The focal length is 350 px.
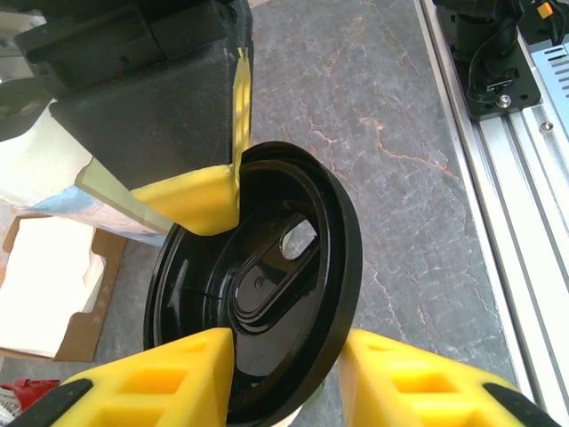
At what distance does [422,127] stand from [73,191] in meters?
0.378

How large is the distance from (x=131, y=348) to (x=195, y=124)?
1.493 ft

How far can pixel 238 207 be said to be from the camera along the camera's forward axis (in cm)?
13.0

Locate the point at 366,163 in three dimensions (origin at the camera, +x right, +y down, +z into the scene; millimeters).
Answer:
(107, -63, 434)

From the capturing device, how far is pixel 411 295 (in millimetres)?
358

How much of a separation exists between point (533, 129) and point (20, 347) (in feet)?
2.293

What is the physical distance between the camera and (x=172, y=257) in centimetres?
13.6

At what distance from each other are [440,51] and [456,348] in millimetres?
364

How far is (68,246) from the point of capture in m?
0.517

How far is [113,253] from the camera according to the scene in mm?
520

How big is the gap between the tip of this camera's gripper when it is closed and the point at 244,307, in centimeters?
3.8

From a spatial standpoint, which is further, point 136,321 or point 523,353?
point 136,321

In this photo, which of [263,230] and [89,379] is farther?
[263,230]

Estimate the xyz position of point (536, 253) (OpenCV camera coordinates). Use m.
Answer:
(0.244, 0.038, 0.329)

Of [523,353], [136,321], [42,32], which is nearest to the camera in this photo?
[42,32]

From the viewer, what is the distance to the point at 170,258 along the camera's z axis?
13.6 centimetres

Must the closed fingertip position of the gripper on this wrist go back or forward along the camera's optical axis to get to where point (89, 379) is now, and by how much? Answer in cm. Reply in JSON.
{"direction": "back", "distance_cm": 3.0}

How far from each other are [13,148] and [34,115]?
8.4cm

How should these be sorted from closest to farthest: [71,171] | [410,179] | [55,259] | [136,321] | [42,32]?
[42,32], [71,171], [410,179], [136,321], [55,259]

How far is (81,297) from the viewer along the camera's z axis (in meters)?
0.477

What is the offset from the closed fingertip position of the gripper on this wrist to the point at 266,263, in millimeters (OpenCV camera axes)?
(-6, -16, 37)

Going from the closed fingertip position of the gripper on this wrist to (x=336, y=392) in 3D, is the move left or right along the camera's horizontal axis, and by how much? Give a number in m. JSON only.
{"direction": "right", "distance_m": 0.056}

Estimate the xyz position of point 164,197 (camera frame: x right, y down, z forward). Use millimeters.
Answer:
(-38, -5, 116)

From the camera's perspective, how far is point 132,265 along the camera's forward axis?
0.522 m

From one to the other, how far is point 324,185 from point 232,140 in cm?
3.1

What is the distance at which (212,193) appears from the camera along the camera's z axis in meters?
0.116

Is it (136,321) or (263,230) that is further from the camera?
(136,321)
